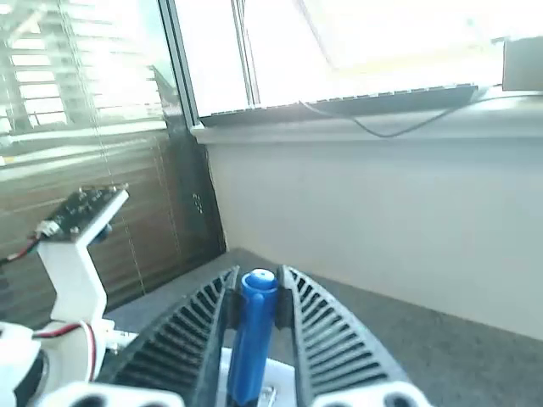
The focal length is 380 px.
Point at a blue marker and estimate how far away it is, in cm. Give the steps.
Position in the image: (259, 284)
Edges: (236, 336), (269, 340)
Size in pixels = √((269 - 236)² + (340 - 336)²) = 33 px
Physical size ≈ 1.1 cm
Depth = focal length · physical size / size in pixels = 380 · 1.1 / 33 = 12.7 cm
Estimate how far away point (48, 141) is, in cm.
68.5
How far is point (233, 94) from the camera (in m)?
0.931
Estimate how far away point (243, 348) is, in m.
0.123
